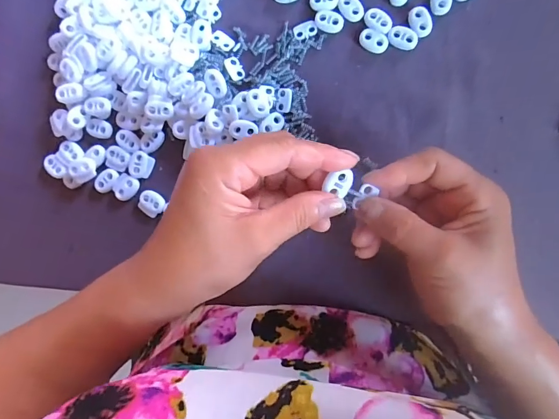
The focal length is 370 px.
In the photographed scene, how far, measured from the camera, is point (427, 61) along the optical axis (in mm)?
277

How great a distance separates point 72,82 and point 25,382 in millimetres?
219

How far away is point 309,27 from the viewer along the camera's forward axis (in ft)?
0.948

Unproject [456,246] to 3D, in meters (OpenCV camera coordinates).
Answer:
(0.099, 0.021, 0.204)

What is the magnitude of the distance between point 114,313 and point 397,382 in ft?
0.615

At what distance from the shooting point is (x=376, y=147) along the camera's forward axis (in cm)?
28.4

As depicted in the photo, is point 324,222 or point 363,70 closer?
point 324,222

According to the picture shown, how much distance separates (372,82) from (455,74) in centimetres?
6.2

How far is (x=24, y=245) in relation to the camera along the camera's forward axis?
1.106ft

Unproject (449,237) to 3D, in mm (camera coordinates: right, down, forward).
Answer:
(95, 16, 206)

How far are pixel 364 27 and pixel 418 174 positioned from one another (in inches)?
5.38

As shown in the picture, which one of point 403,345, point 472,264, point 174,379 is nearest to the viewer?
point 174,379

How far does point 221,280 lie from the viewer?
20.9cm

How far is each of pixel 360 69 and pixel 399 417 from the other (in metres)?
0.235

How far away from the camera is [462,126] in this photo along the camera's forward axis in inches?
10.91

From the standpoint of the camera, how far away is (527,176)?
270mm

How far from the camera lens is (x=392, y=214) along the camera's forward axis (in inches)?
8.45

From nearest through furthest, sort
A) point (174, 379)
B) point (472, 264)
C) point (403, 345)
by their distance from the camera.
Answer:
1. point (174, 379)
2. point (472, 264)
3. point (403, 345)

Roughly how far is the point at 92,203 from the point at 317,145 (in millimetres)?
220

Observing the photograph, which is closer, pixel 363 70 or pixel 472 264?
pixel 472 264

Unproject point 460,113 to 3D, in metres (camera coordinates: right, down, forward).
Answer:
(0.139, -0.074, 0.277)

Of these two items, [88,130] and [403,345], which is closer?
[403,345]

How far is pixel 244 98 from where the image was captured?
0.288 m
